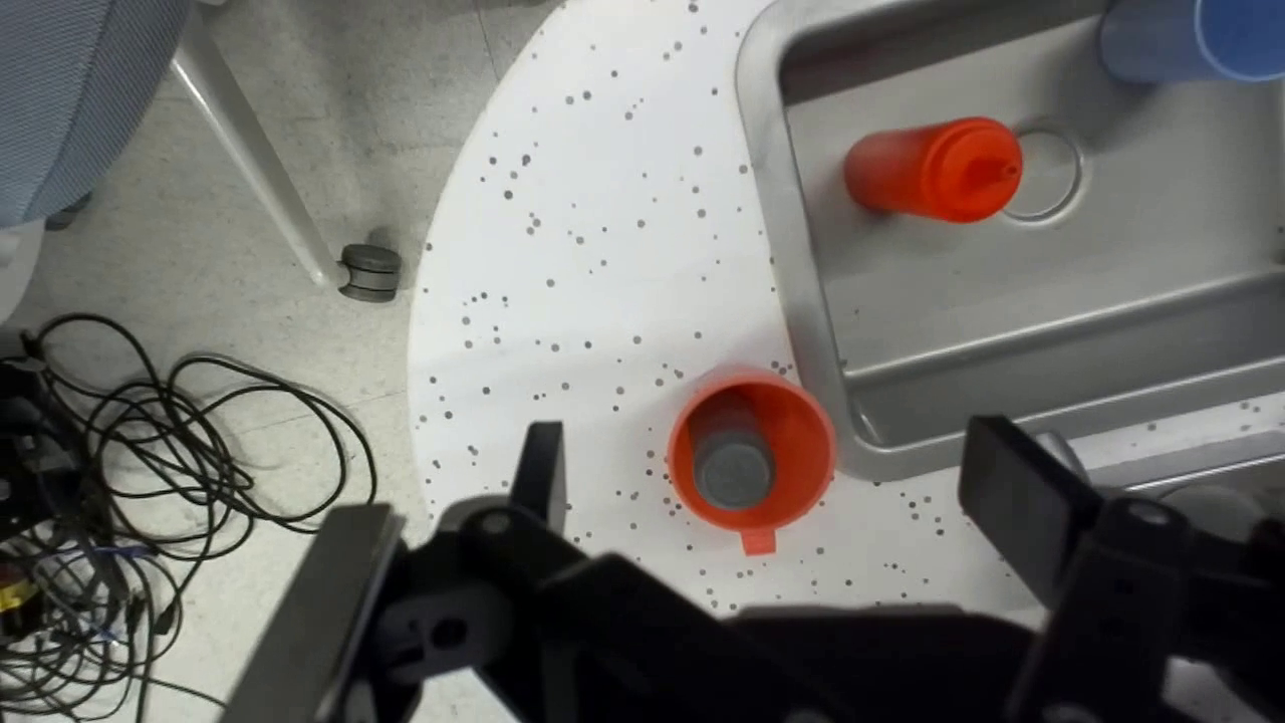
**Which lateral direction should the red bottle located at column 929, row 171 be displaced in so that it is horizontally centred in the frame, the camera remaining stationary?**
left

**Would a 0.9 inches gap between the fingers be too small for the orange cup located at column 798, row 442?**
yes

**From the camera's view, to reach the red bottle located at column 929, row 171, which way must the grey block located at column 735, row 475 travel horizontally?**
right

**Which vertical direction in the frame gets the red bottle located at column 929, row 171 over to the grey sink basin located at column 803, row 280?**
down

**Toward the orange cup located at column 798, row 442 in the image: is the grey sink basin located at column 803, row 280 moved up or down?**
down

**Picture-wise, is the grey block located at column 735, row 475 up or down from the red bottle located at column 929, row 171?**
down

